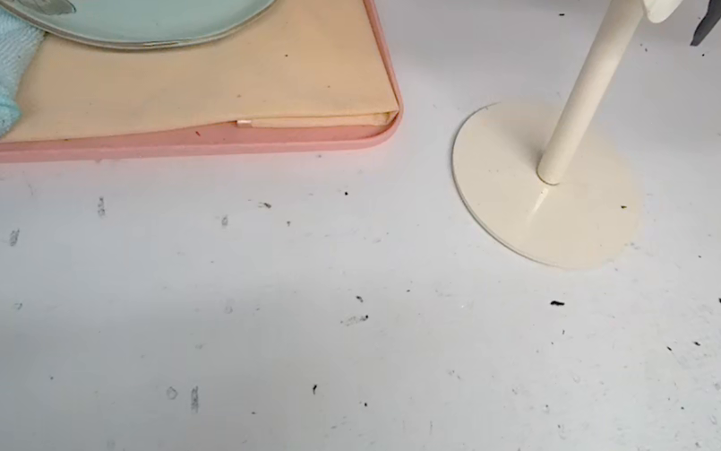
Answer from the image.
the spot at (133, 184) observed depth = 0.37 m
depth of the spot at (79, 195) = 0.36 m
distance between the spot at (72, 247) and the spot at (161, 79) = 0.12 m
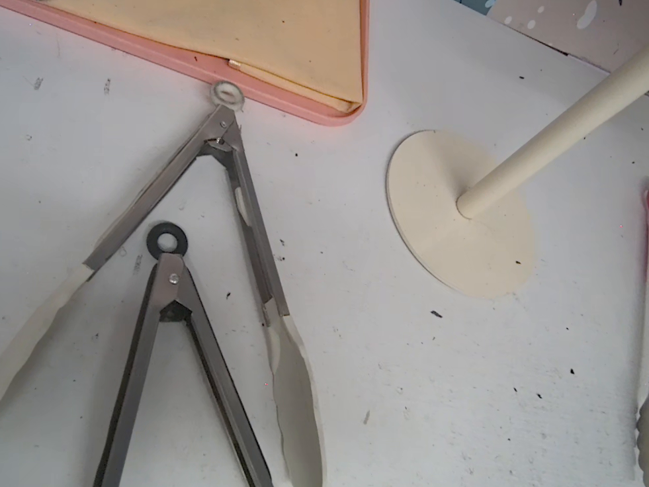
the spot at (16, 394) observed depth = 0.19 m
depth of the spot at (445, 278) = 0.34 m
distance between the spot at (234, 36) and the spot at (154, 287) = 0.20 m
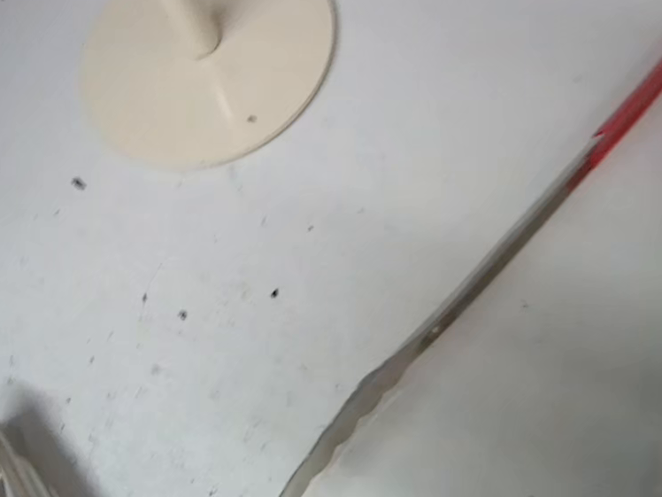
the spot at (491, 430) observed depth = 0.23 m
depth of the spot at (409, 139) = 0.28 m
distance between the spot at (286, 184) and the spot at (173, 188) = 0.06 m
